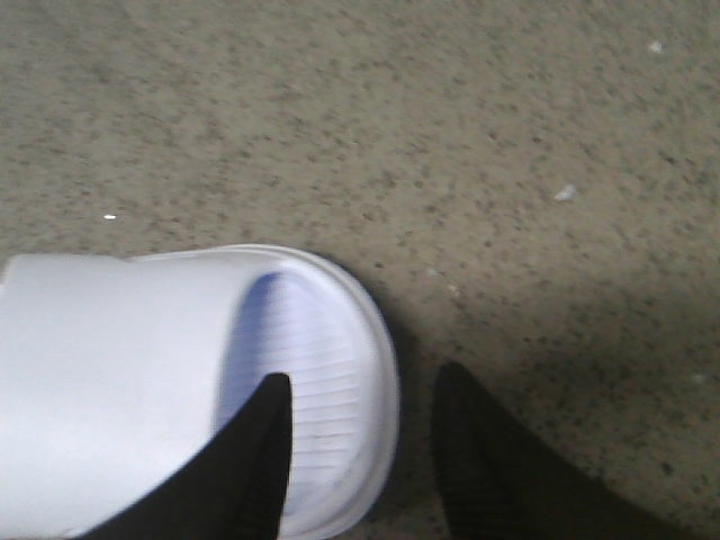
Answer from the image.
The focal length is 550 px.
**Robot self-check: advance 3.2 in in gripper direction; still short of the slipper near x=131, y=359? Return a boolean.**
False

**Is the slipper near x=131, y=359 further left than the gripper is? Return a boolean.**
True

